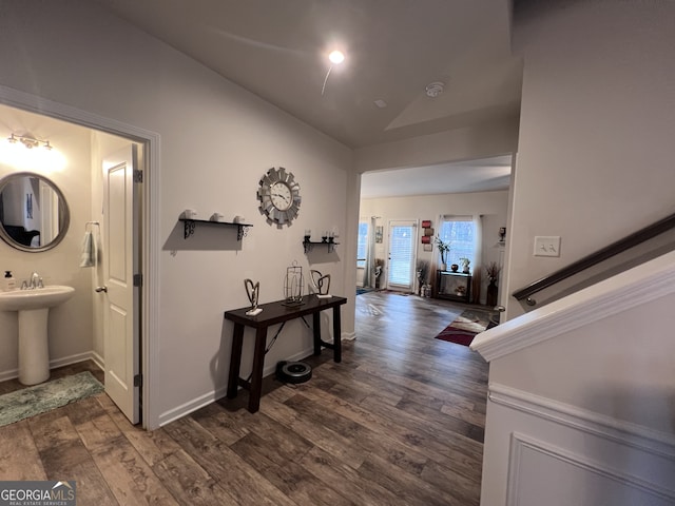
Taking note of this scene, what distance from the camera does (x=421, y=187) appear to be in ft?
20.2

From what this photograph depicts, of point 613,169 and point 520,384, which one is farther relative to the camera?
point 613,169

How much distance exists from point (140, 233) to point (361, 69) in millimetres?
2057

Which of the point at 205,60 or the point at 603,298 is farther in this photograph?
the point at 205,60

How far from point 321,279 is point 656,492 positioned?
2652 millimetres

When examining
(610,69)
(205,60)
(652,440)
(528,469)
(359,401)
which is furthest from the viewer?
(359,401)

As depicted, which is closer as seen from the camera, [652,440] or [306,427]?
[652,440]

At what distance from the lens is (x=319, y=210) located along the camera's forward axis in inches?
128

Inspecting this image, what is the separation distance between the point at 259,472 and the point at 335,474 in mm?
458

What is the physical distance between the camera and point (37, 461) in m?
1.62

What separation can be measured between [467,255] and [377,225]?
2.64m

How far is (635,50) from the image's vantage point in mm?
1515

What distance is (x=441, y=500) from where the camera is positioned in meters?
1.48

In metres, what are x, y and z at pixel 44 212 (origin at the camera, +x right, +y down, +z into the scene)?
(-2.87, -0.40, 2.63)

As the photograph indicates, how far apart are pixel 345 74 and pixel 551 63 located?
55.1 inches

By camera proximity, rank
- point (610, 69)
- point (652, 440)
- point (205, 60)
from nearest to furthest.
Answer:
point (652, 440) < point (610, 69) < point (205, 60)

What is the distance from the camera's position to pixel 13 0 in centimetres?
132

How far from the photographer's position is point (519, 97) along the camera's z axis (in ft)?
7.48

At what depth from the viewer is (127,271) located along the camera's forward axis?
1976 mm

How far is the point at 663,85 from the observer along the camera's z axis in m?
1.46

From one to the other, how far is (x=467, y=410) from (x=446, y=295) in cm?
483

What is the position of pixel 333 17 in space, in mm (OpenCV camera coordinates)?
(-22, -1432, 1626)

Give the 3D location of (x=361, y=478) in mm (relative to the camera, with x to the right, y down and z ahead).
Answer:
(143, 1352, 1607)
